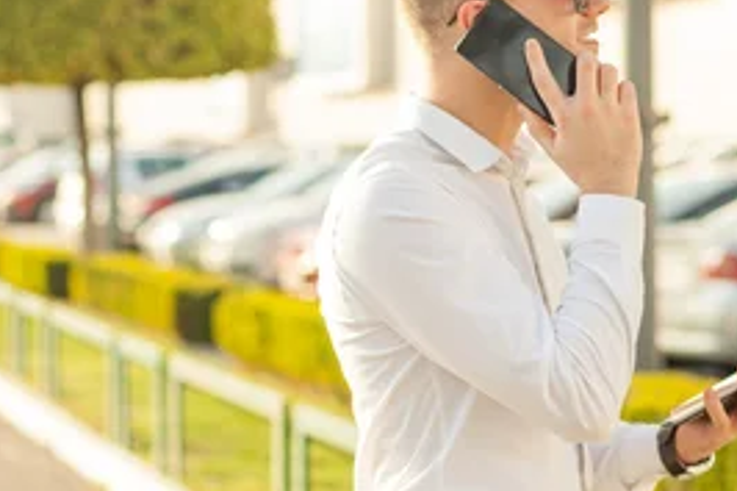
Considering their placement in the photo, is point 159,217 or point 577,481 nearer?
point 577,481

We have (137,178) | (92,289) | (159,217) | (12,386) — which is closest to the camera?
(12,386)

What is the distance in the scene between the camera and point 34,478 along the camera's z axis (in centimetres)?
1121

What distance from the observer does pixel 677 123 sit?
45.9 m

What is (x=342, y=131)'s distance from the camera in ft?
210

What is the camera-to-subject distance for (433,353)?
2.58 metres

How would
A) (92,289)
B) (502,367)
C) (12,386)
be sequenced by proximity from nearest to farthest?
(502,367) → (12,386) → (92,289)

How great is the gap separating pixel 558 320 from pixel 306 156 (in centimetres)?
2597

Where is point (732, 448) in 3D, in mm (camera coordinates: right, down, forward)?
(1426, 793, 8499)

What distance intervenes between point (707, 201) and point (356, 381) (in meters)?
13.9

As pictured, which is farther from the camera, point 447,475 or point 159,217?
point 159,217

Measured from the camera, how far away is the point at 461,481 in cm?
267

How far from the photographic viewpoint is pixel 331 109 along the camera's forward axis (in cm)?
6532

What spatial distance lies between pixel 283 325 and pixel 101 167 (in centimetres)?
1766

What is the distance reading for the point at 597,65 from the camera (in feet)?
8.52

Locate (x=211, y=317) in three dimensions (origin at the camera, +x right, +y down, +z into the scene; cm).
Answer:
(-125, 58, 1719)

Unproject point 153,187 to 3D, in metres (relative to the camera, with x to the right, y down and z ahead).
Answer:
(-2.90, -0.79, 29.06)

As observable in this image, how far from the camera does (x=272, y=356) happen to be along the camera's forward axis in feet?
49.6

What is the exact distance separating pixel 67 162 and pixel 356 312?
123 feet

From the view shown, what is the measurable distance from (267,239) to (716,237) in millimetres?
8484

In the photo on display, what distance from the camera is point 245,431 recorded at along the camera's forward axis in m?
12.7

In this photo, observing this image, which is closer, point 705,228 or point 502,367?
point 502,367

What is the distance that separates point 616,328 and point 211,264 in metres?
20.0
